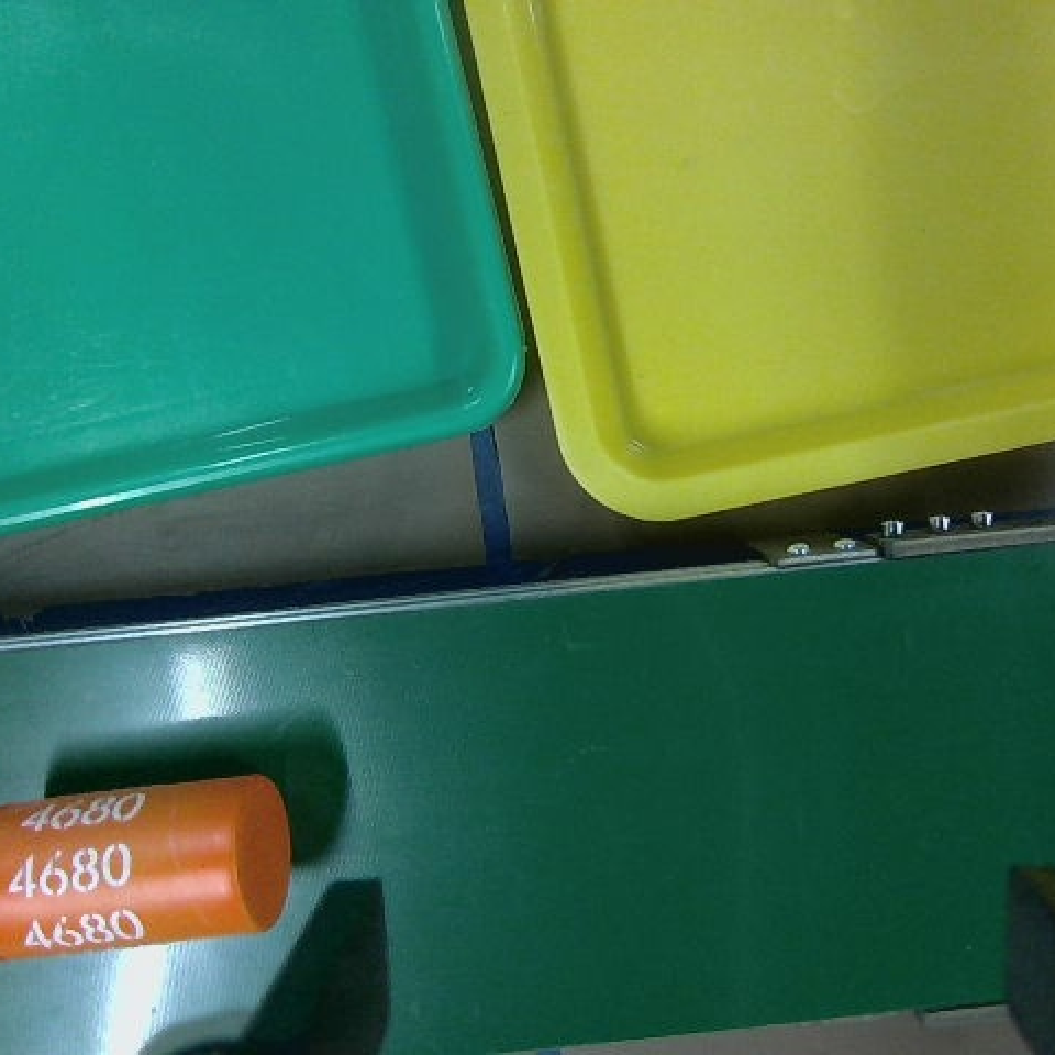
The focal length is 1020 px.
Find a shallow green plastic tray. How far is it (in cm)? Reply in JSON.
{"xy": [205, 262], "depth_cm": 37.1}
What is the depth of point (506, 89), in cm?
34.0
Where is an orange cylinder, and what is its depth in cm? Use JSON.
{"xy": [165, 862], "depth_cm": 30.2}
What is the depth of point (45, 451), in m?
0.377
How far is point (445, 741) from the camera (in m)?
0.324
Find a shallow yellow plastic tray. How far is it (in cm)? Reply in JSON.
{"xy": [836, 240], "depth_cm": 37.4}
